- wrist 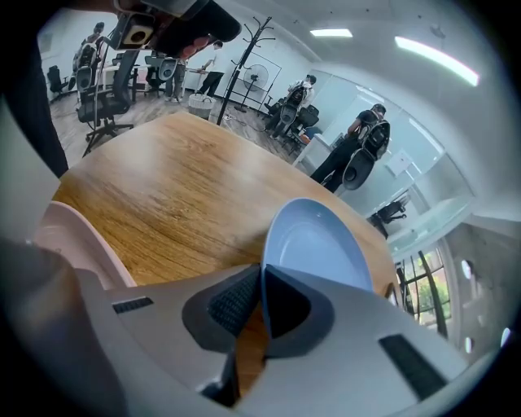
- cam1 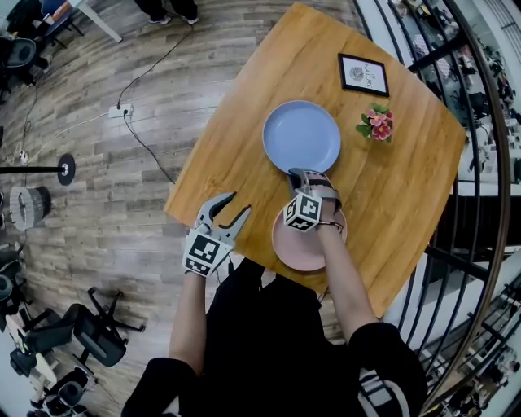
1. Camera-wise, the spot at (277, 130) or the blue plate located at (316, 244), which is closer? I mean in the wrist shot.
The blue plate located at (316, 244).
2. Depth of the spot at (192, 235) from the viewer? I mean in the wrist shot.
About 11.9 cm.
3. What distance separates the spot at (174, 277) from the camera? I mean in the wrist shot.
About 8.8 cm.
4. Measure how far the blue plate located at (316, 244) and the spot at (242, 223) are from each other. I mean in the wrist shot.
About 11.6 cm.
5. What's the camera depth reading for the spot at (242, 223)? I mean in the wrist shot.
About 15.7 cm.
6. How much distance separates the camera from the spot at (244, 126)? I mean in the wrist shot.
About 244.8 cm.
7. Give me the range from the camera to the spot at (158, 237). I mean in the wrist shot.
About 10.0 cm.
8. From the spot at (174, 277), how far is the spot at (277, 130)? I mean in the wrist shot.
About 344.1 cm.
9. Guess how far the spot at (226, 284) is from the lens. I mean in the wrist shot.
About 7.2 cm.
